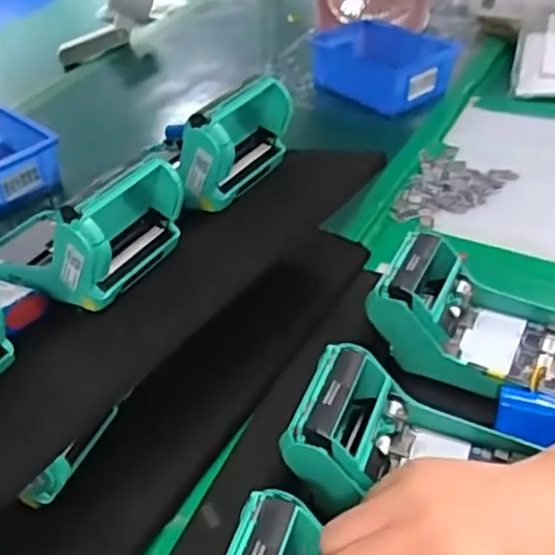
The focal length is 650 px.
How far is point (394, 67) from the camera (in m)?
0.717
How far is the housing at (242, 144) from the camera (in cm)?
42.6
